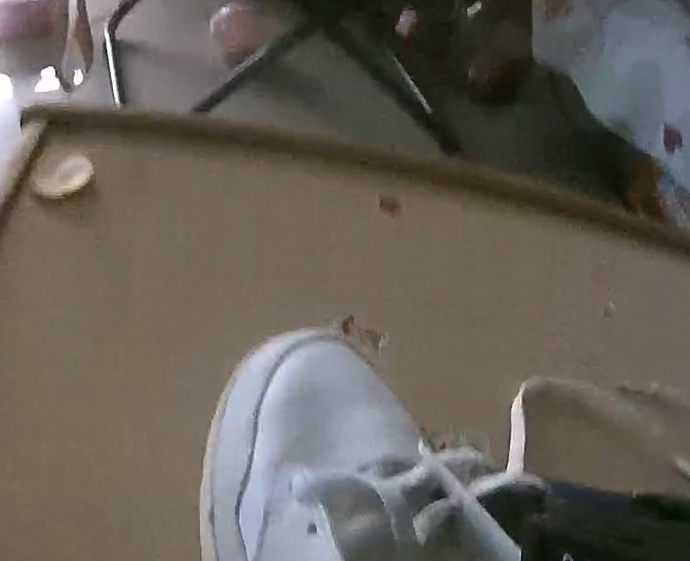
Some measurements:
Operator: For this image, determine the depth of the spot at pixel <436, 302>. (in centimeters)
Robot: Roughly 34.1 centimetres from the viewpoint.
Operator: Is the spot at pixel <254, 65> less than 60 centimetres out from the lens?
Robot: no
Operator: The spot at pixel <582, 55> and the spot at pixel <92, 243>: which is further from the camera?
Robot: The spot at pixel <582, 55>, it's more distant.
Operator: How far into the scene is the spot at pixel <642, 281>, counting from the camera? (in centimeters)
Robot: Approximately 39.6 centimetres.
Operator: i need the depth for the spot at pixel <407, 362>
(in centimeters)
Robot: Its depth is about 31.3 centimetres.
Operator: What's the range from the camera to the spot at pixel <200, 340>? (in centimeters)
Robot: Roughly 29.6 centimetres.
Operator: How distant is the spot at pixel <582, 55> from the spot at pixel <407, 362>? (in centimeters)
Robot: About 94.4 centimetres apart.
